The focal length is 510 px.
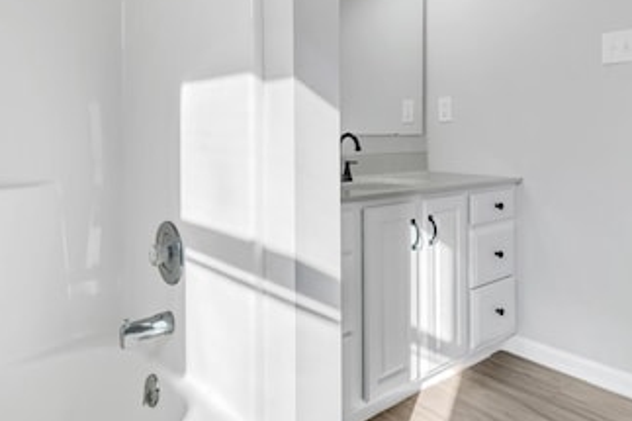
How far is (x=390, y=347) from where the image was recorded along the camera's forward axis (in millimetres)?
1862

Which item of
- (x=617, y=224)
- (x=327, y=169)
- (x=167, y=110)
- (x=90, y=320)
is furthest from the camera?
(x=617, y=224)

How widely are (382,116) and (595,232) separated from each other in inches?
42.0

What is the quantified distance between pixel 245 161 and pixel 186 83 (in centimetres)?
33

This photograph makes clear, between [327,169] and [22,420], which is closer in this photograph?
[327,169]

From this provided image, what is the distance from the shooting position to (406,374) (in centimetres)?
194

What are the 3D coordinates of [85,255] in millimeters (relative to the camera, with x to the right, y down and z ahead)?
(-714, 125, 1660)

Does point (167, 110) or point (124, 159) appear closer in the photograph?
point (167, 110)

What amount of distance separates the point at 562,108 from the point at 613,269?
2.29 ft

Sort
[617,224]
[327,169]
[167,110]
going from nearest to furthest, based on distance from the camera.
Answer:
[327,169] → [167,110] → [617,224]

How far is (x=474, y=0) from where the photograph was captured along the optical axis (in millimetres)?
2425

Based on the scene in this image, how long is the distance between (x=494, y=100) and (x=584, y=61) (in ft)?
1.51

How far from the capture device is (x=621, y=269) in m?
2.06

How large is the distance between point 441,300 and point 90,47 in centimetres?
154

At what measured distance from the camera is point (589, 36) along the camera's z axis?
202 cm

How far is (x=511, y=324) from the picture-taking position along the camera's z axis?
2.40m

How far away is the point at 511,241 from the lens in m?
2.36

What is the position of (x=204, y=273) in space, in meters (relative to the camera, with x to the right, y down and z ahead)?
(-0.26, 0.14, 1.27)

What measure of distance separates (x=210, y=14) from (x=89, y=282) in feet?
3.14

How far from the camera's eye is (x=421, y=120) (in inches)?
107

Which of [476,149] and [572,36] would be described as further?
[476,149]

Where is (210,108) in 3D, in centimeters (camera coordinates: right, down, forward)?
(-25, -25, 120)

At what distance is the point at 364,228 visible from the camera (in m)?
1.74
